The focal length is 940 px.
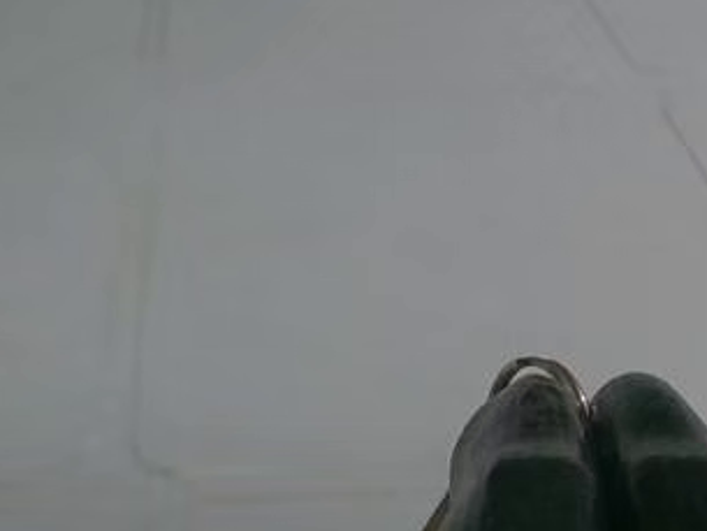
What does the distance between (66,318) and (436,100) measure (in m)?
0.093

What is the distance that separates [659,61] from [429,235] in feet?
0.277

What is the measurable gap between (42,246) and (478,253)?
81mm

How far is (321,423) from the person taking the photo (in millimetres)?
140

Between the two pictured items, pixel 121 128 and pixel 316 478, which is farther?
pixel 121 128

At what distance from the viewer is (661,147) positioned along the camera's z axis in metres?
0.189

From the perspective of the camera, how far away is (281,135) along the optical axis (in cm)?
20.9

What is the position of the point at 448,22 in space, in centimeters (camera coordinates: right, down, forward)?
(2.5, -6.1, 24.5)

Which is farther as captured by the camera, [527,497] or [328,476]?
[328,476]

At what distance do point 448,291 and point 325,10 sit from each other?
12.2 cm

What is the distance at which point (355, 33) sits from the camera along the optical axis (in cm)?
24.4

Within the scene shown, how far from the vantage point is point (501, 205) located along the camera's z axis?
179 millimetres

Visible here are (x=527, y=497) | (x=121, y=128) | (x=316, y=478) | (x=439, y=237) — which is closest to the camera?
(x=527, y=497)

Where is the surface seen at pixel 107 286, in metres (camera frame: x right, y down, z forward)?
(-0.042, 0.004, 0.174)

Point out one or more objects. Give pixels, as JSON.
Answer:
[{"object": "ring", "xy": [538, 367]}]

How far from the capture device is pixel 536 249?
168 mm

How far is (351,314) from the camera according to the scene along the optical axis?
0.159 metres

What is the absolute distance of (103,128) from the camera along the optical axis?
0.219 m
